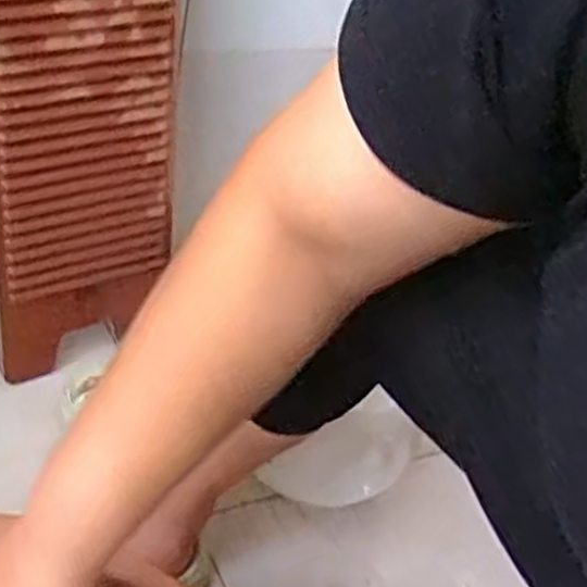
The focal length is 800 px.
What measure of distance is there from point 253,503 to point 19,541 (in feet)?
1.348

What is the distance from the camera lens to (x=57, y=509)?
1.294ft

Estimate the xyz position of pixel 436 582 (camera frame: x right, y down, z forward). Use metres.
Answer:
(0.113, 0.241, 0.747)

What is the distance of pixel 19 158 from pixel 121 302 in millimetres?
218

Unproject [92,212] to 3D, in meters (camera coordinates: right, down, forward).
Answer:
(-0.202, -0.082, 0.778)

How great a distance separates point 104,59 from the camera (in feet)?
2.302

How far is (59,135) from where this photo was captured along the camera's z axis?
0.709 m

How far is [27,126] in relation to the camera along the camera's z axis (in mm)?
685

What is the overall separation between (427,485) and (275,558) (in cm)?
15.4

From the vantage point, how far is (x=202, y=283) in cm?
39.5

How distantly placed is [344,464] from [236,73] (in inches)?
16.61

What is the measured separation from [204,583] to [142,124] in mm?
419

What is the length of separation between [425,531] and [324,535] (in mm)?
88

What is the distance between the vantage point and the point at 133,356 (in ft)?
1.334

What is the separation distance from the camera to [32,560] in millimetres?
387

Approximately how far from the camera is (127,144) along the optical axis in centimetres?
76.0

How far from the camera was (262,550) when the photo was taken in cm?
76.3

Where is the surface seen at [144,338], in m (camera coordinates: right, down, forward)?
(-0.077, 0.022, 0.405)
